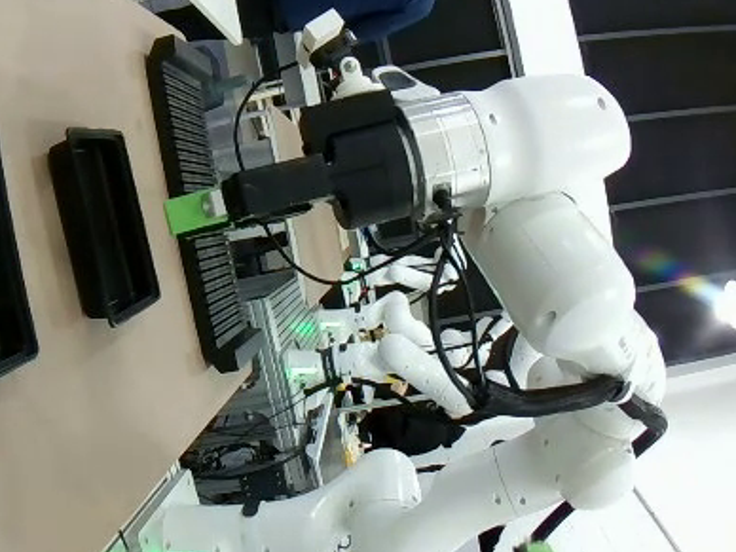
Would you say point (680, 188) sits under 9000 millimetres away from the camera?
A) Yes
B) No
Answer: A
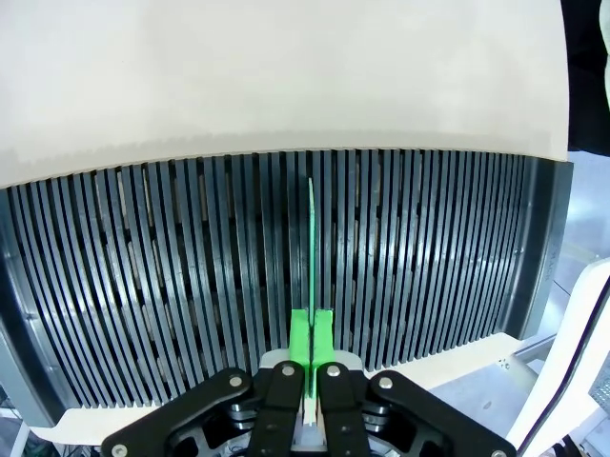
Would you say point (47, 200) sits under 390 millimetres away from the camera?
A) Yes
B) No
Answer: A
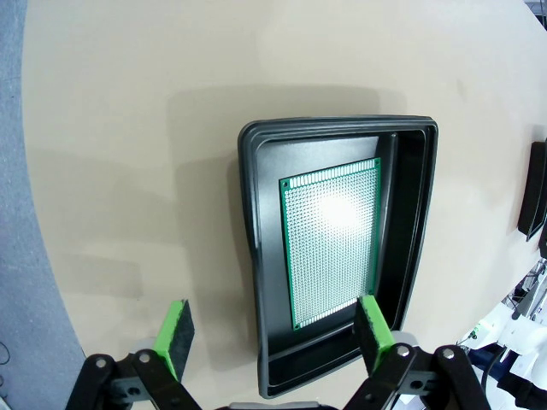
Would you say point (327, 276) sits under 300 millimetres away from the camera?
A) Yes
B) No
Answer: A
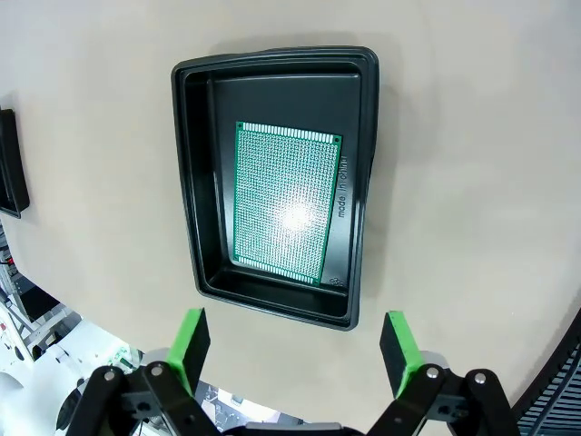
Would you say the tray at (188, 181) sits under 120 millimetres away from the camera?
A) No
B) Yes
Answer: A
